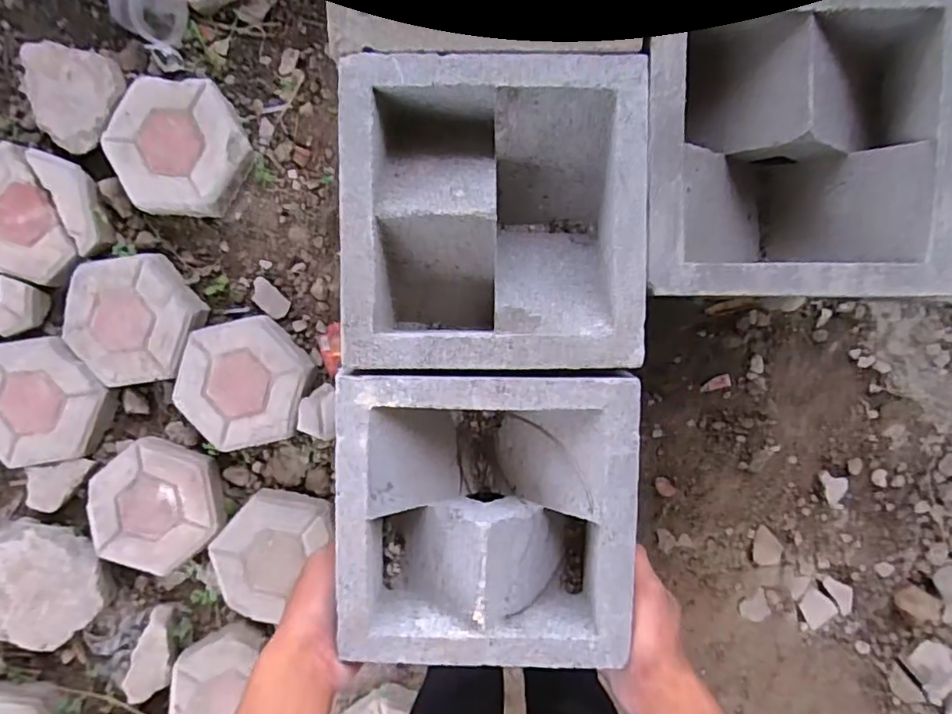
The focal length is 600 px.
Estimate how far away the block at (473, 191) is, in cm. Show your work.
Edge pixels: (491, 54), (491, 370)
Physical size ≈ 21.6 cm
Size in pixels = 370 − 54 = 316 px
Distance from the camera = focal length × physical size / size in pixels = 600 × 21.6 / 316 = 41.0 cm
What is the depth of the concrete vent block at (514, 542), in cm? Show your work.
Edge pixels: (334, 520), (636, 520)
Physical size ≈ 21.3 cm
Size in pixels = 636 − 334 = 302 px
Distance from the camera = focal length × physical size / size in pixels = 600 × 21.3 / 302 = 42.3 cm
